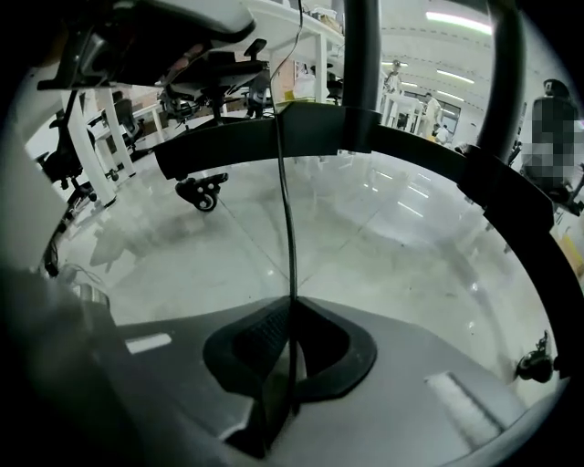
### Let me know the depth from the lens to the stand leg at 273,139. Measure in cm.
It's 14.1 centimeters away.

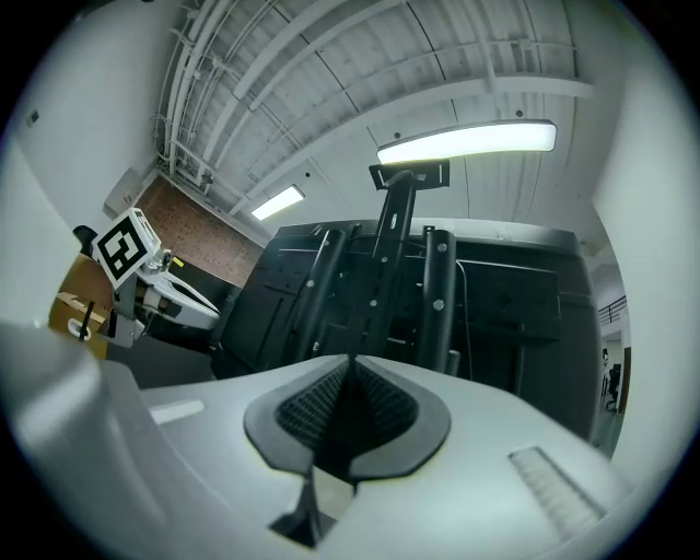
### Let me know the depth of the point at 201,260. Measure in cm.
It's 242.7 centimeters away.

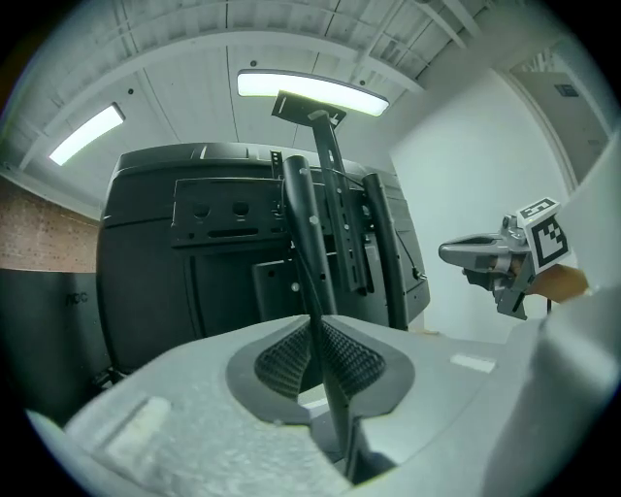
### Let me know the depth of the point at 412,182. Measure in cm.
It's 126.5 centimeters away.

